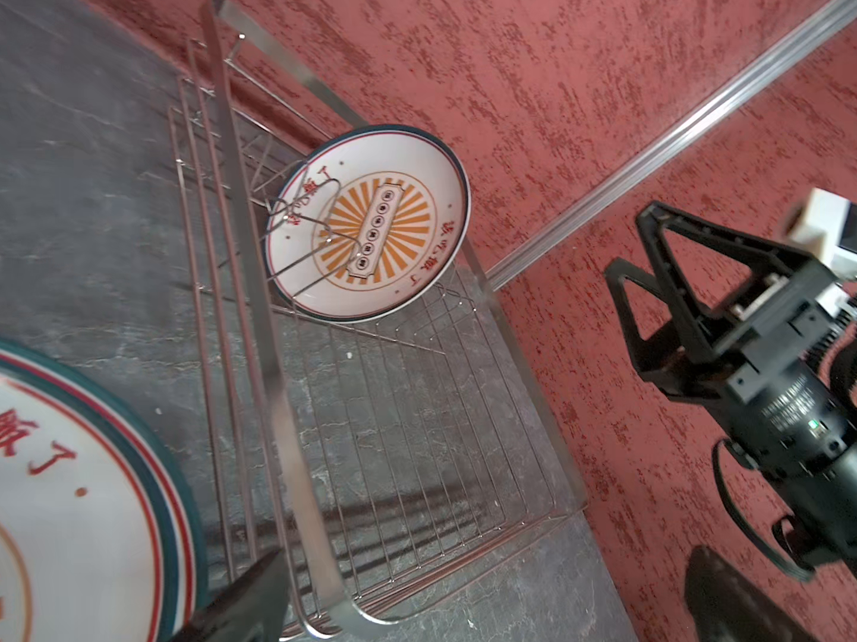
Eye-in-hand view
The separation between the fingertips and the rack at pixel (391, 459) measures 28 cm.
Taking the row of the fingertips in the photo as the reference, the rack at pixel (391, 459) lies above it.
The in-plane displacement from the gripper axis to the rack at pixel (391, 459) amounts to 8 cm left and 16 cm down.
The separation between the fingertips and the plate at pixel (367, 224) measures 31 cm.
